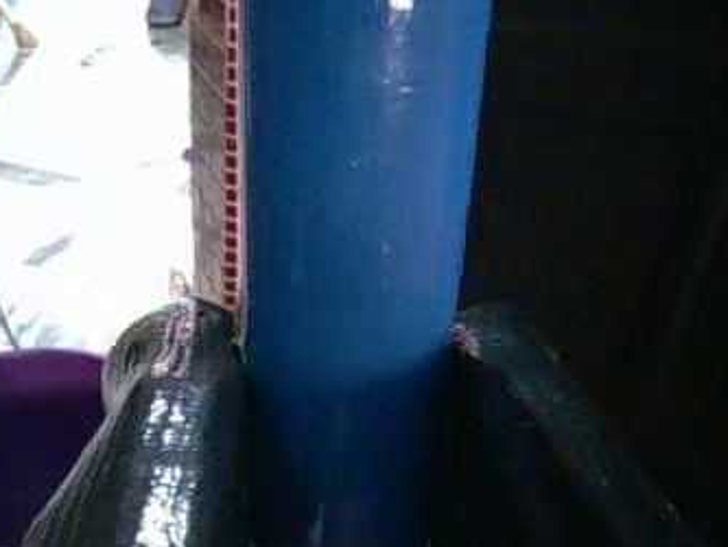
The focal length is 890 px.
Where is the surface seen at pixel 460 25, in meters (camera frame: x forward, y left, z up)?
(0.075, -0.008, 0.020)

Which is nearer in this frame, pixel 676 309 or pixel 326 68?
pixel 326 68

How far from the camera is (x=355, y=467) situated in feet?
0.274

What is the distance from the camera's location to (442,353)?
85 mm

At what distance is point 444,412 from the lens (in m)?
0.086

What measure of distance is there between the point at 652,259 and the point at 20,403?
2.214 ft

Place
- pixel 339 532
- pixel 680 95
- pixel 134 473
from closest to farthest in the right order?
pixel 134 473, pixel 339 532, pixel 680 95

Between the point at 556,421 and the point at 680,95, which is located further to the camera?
the point at 680,95

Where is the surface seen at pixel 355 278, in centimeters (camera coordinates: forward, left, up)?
(7.7, 0.1, -0.1)

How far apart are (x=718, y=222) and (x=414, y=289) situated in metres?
0.916

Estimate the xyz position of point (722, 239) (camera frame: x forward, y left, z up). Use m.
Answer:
(0.933, -0.353, 0.033)

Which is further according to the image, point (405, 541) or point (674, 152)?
point (674, 152)

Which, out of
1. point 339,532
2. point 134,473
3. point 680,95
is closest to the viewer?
point 134,473

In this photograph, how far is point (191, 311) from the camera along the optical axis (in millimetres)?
88

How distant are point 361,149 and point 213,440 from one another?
27 millimetres

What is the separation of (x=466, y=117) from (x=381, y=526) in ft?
0.131

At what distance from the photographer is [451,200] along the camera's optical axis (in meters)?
0.080

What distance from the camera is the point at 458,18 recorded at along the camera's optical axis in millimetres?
75

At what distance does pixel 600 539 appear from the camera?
2.52 inches

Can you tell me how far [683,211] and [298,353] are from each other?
2.991 feet

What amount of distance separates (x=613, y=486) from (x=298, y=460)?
29 millimetres

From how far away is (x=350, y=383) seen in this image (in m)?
0.080

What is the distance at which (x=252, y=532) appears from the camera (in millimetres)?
89
